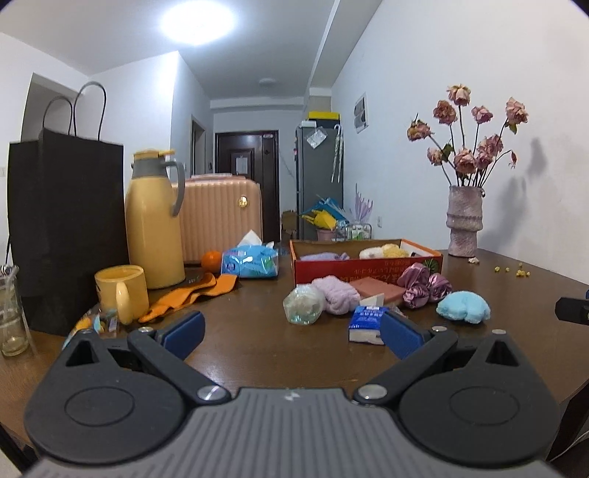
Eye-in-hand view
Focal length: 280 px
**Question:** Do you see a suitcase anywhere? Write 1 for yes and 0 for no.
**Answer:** 1

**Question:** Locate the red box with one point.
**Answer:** (368, 265)

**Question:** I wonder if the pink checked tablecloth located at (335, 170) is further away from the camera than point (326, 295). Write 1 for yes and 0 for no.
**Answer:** I can't find the pink checked tablecloth in this picture.

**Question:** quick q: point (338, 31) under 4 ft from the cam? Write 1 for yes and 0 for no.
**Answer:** 0

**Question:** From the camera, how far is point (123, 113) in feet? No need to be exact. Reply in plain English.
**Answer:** 8 ft, roughly.

